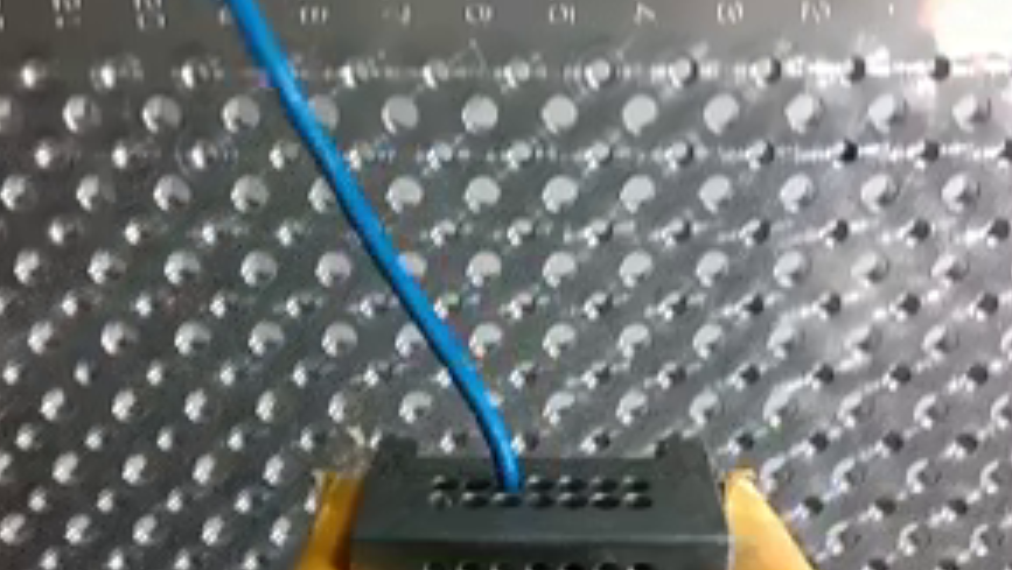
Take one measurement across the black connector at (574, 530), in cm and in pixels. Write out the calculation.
Physical size ≈ 4.1 cm
Edges: (352, 528), (726, 533)
Size in pixels = √((726 − 352)² + (533 − 528)²) = 374 px
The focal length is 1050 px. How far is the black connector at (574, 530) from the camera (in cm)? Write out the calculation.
Depth = focal length × physical size / size in pixels = 1050 × 4.1 / 374 = 11.5 cm
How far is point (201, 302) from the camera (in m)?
0.283
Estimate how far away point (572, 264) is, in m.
0.276
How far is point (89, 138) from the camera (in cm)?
26.8
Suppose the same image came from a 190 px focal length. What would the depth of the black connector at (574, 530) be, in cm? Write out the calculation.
Depth = focal length × physical size / size in pixels = 190 × 4.1 / 374 = 2.1 cm
